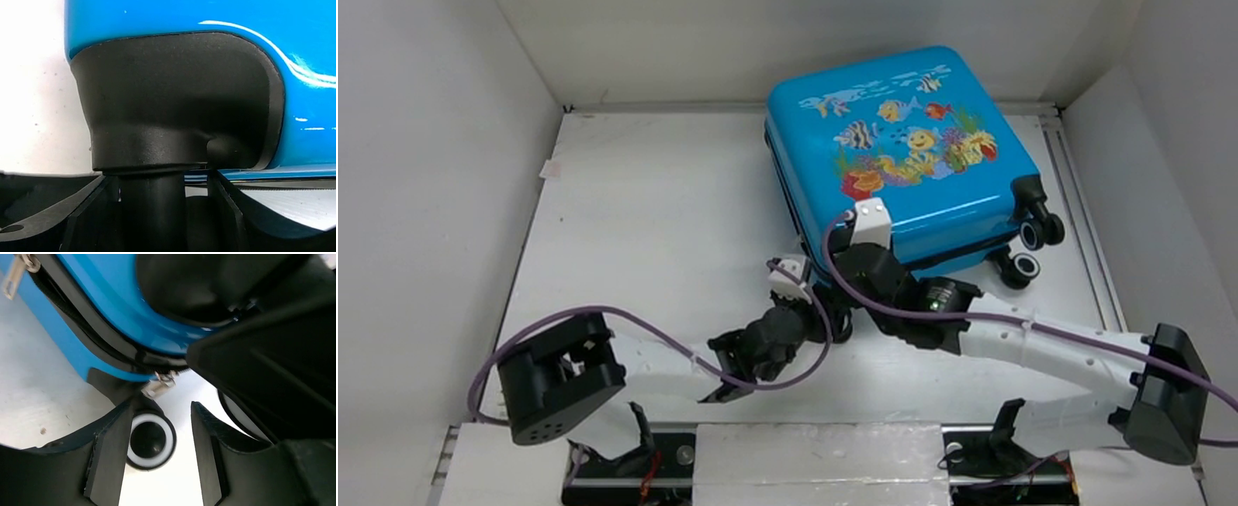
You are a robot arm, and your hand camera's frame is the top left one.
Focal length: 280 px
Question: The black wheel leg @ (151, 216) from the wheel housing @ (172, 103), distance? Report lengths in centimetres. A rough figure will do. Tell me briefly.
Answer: Estimated: 4 cm.

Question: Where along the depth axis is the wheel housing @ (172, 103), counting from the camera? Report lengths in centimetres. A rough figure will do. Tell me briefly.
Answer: Looks like 10 cm.

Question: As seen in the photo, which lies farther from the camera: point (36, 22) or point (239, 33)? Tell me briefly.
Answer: Point (36, 22) is more distant.

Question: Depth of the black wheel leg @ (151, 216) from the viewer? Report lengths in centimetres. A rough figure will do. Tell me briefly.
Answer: Its depth is about 10 cm.

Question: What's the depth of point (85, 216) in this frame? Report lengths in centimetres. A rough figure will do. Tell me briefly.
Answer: 9 cm, roughly.

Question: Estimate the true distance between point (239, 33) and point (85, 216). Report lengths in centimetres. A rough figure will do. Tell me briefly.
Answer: Close to 8 cm.

